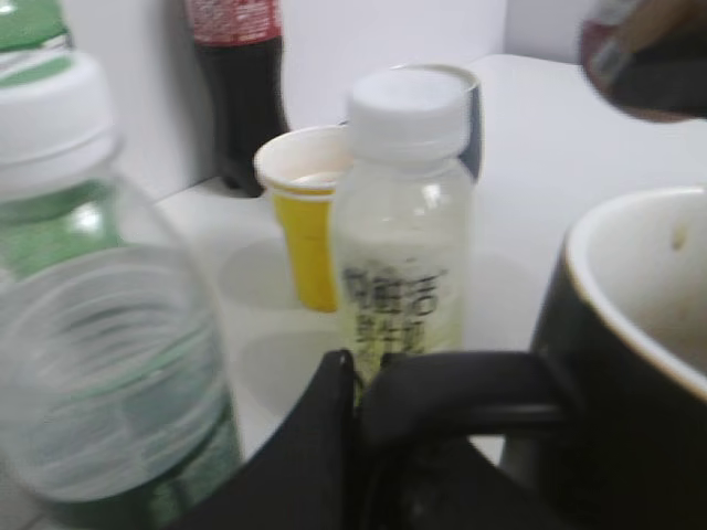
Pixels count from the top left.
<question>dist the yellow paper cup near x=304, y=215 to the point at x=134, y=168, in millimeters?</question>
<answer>200mm</answer>
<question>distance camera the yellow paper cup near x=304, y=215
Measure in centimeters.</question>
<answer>26.4cm</answer>
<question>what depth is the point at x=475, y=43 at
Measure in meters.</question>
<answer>0.683m</answer>
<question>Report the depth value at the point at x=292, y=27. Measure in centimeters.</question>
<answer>46.0cm</answer>
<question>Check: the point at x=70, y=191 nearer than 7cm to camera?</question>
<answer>no</answer>
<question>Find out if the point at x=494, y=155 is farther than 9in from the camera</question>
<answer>yes</answer>
